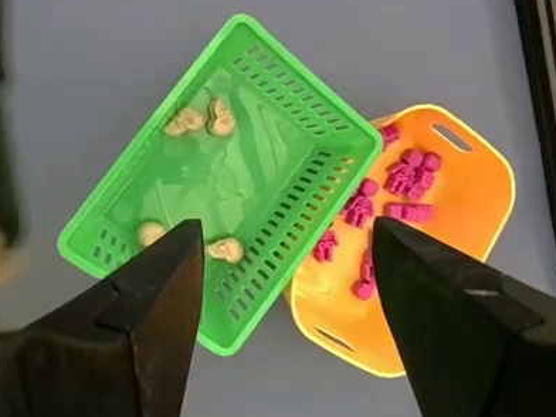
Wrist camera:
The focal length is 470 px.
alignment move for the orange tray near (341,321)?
Right by 57 millimeters, down by 153 millimeters
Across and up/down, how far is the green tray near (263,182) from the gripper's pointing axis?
Right by 2 millimeters, down by 58 millimeters
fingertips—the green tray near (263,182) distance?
194 millimeters
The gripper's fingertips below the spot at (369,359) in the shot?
No
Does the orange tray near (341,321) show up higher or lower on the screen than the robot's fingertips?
Lower
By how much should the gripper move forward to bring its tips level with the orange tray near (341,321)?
166 millimeters
